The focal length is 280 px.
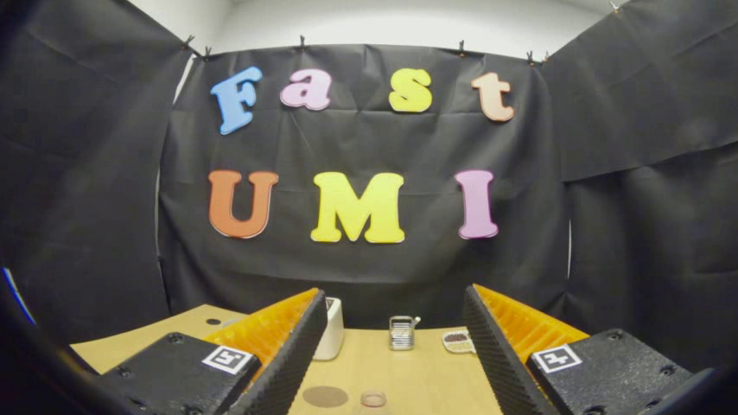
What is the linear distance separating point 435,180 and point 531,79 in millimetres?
802

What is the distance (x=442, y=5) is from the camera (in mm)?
1604

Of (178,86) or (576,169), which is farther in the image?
(178,86)

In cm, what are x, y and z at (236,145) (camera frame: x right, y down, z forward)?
(-60.9, -30.4, 116.0)

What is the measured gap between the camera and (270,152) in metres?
1.133

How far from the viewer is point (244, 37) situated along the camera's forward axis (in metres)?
1.794

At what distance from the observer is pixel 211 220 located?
1095 mm

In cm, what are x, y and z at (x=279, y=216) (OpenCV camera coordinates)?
(-34.8, 4.5, 106.7)

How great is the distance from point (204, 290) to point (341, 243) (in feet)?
2.322

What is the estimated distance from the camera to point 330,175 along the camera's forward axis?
1.079m

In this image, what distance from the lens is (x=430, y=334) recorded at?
804 mm

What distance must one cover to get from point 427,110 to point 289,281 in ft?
3.178

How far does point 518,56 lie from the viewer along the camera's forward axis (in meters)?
1.188

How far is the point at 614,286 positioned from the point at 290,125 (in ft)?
4.863

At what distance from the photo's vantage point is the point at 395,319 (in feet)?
2.684

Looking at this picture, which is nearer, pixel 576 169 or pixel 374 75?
pixel 576 169
